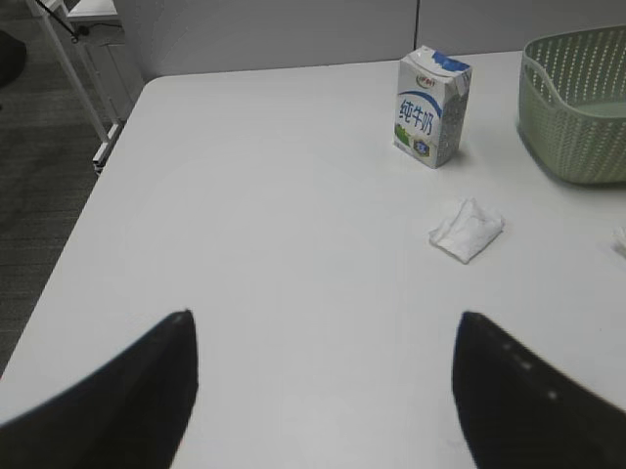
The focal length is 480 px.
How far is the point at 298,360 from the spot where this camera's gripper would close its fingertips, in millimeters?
258

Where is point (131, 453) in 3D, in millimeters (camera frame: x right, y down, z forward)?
(-32, 40, 84)

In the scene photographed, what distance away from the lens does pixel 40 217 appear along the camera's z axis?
1.414m

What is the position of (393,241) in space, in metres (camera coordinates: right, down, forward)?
(0.072, 0.019, 0.443)

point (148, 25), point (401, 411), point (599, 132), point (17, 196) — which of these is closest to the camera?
point (401, 411)

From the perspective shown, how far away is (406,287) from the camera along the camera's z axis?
406 mm

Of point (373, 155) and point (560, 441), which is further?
point (373, 155)

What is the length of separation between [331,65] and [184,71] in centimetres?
20.5

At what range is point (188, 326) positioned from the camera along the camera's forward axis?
11.2 cm

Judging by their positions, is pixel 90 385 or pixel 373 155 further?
pixel 373 155

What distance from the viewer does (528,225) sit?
0.446 m

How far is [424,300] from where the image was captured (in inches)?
15.58

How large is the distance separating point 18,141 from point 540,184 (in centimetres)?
174.5

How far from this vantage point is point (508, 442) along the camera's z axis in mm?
90

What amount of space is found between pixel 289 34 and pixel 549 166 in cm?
36.8

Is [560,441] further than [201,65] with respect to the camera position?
No

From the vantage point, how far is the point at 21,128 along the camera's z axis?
1.729 m

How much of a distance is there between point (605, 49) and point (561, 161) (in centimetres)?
15.0

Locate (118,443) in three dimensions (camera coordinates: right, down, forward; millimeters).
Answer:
(-32, 36, 79)

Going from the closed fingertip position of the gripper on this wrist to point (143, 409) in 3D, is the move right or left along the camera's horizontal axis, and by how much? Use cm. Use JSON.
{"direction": "left", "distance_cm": 3.4}

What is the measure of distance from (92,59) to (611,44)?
1.074 metres

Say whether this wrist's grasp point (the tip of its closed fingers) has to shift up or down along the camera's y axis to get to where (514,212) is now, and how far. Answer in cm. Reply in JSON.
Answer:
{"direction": "up", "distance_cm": 4.1}

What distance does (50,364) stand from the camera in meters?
0.373

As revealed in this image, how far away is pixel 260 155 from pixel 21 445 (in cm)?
48.9

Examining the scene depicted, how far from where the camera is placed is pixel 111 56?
112.8 cm

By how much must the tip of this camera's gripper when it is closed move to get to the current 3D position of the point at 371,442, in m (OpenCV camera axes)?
(0.035, 0.115, 0.203)

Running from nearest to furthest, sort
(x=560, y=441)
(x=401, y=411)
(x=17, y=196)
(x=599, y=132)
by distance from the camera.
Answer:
(x=560, y=441) < (x=401, y=411) < (x=599, y=132) < (x=17, y=196)
